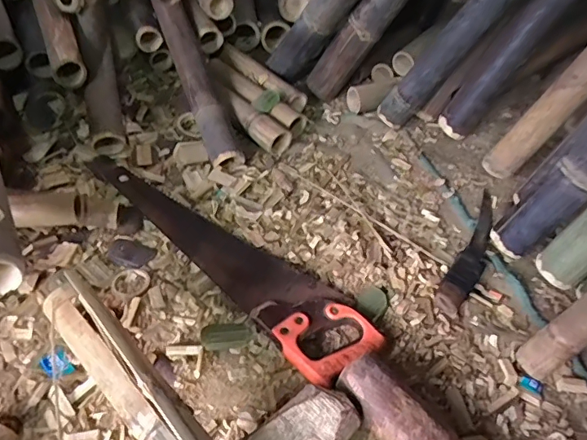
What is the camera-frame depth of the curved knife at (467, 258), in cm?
76.3
